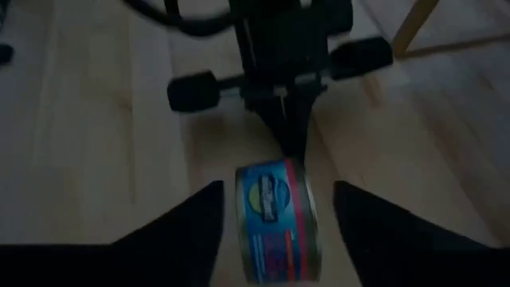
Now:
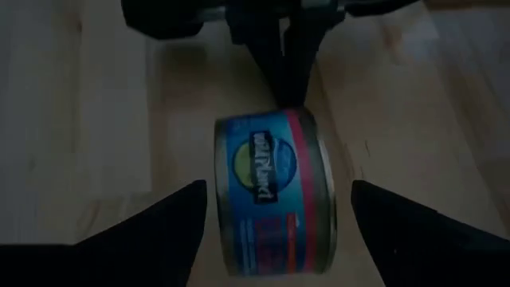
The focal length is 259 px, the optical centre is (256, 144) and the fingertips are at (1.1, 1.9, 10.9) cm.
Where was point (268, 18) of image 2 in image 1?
[271, 92]
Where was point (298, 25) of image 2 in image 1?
[294, 97]
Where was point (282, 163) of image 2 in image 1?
[280, 195]
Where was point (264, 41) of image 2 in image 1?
[269, 107]
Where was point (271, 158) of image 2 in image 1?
[273, 192]
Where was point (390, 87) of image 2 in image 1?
[376, 127]
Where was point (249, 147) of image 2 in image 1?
[258, 185]
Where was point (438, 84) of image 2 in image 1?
[416, 120]
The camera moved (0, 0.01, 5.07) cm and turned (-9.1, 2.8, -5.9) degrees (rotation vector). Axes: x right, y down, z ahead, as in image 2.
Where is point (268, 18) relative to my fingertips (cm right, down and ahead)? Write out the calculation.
Same point in image 1: (271, 92)
Lens distortion: small
Corrected for the turn = (271, 92) rotated by (9.1, -2.8, 5.9) degrees = (266, 49)
Disparity in y = 49 − 18 = 31 px
Pixels from centre = 49 − 144 = -95 px
Depth = (focal length × move down − pixels from centre × move ahead) / disparity = (259 × 0.01 − (-95) × 5.07) / 31 = (2.59 − (-481.65)) / 31 = 484.24 / 31 = 15.6 cm
Right of the camera = (x − centre x) × depth / focal length = (268 − 256) × 15.6 / 259 = 0.7 cm
Down from the camera = (y − centre y) × depth / focal length = (18 − 144) × 15.6 / 259 = -7.6 cm
Offset = (right, down, depth) − fingertips = (0.7, -7.6, 15.6) − (1.1, 1.9, 10.9) = (-0.4, -9.5, 4.7) cm
Between the fingers? no
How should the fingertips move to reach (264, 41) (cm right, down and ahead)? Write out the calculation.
Same point in image 1: (269, 107)
Lens distortion: small
Corrected for the turn = (269, 107) rotated by (9.1, -2.8, 5.9) degrees = (263, 65)
Disparity in y = 65 − 41 = 24 px
Pixels from centre = 65 − 144 = -79 px
Depth = (focal length × move down − pixels from centre × move ahead) / disparity = (259 × 0.01 − (-79) × 5.07) / 24 = (2.59 − (-400.53)) / 24 = 403.12 / 24 = 16.8 cm
Right of the camera = (x − centre x) × depth / focal length = (264 − 256) × 16.8 / 259 = 0.5 cm
Down from the camera = (y − centre y) × depth / focal length = (41 − 144) × 16.8 / 259 = -6.7 cm
Offset = (right, down, depth) − fingertips = (0.5, -6.7, 16.8) − (1.1, 1.9, 10.9) = (-0.6, -8.6, 5.9) cm
Between the fingers? no
